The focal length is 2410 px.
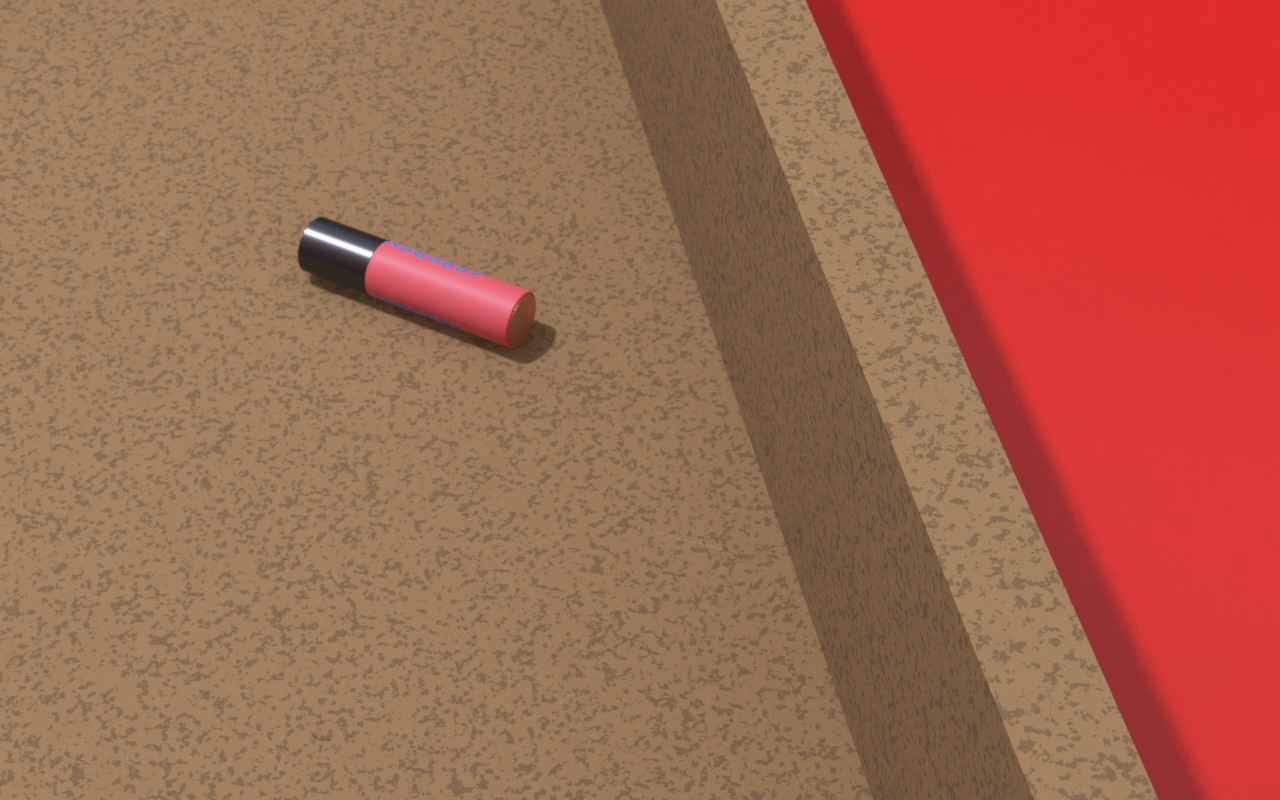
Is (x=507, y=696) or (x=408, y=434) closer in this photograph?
(x=507, y=696)

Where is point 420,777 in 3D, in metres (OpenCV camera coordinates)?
(-0.033, 0.057, 0.362)

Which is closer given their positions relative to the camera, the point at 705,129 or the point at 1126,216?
the point at 705,129

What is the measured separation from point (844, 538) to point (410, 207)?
0.139 metres

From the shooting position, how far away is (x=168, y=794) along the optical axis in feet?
1.183

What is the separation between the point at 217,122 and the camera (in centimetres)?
47.0

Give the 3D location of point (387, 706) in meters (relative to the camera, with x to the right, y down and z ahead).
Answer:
(-0.039, 0.047, 0.371)

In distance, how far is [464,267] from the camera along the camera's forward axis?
1.444ft

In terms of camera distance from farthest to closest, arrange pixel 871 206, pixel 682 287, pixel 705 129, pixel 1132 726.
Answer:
pixel 682 287 > pixel 705 129 > pixel 1132 726 > pixel 871 206

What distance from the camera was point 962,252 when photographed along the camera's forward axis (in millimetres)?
445

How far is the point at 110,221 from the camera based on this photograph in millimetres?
450

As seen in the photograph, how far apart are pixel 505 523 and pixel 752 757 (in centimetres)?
6.1

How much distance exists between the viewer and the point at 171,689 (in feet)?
1.228

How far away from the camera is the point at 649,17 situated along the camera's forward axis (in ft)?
1.439

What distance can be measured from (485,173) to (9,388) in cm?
9.8

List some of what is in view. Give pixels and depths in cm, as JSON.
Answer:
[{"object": "battery", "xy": [417, 282], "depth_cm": 42.4}]

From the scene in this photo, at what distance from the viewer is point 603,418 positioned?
1.356ft

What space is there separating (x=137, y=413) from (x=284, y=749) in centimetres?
7.8
